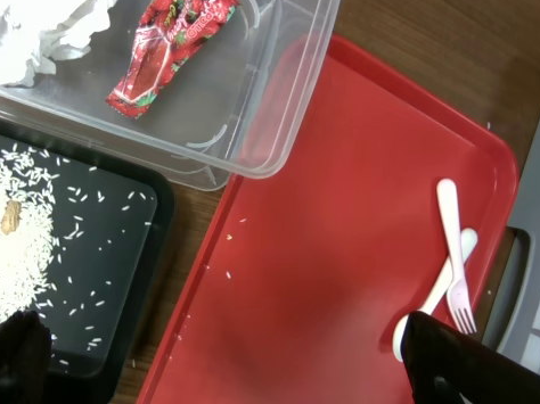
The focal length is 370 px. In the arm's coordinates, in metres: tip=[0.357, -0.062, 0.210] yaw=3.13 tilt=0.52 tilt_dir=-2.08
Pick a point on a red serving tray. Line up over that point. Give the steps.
Red serving tray: at (322, 255)
Spot straight below the gripper: (156, 239)
Gap right in the image ~ 0.155 m
Gap up in the image ~ -0.018 m
Image right, in the arm's axes = (cos(yaw), sin(yaw)) = (cos(3.13), sin(3.13)) = (-1.000, 0.012)
Image up, in the arm's axes = (-sin(yaw), cos(yaw)) = (-0.012, -1.000)
Move = gap right * image right + gap up * image up = 0.155 * (-1.000, 0.012) + (-0.018) * (-0.012, -1.000) = (-0.155, 0.020) m
Goal = tip + move = (0.357, -0.062) + (-0.155, 0.020) = (0.202, -0.042) m
Distance to move = sqrt((-0.155)**2 + 0.020**2) = 0.156 m
Lined up to begin with (within 0.02 m)? 0.156 >= 0.02, so no
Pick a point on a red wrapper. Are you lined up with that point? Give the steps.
Red wrapper: at (183, 17)
Spot straight below the gripper: (156, 239)
Gap right in the image ~ 0.018 m
Gap up in the image ~ 0.176 m
Image right, in the arm's axes = (cos(yaw), sin(yaw)) = (cos(3.13), sin(3.13)) = (-1.000, 0.012)
Image up, in the arm's axes = (-sin(yaw), cos(yaw)) = (-0.012, -1.000)
Move = gap right * image right + gap up * image up = 0.018 * (-1.000, 0.012) + 0.176 * (-0.012, -1.000) = (-0.020, -0.176) m
Goal = tip + move = (0.357, -0.062) + (-0.020, -0.176) = (0.337, -0.238) m
Distance to move = sqrt((-0.020)**2 + (-0.176)**2) = 0.177 m
Lined up (within 0.02 m)? 0.177 >= 0.02, so no
